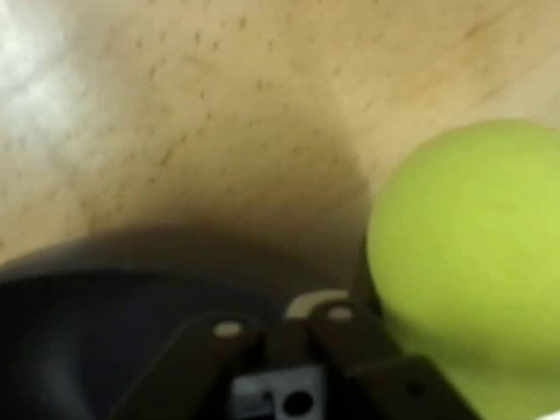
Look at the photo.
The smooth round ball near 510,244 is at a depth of 121 mm.
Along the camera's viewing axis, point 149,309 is 240 mm out.
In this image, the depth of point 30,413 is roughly 253 mm.
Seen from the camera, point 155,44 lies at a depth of 206 mm.
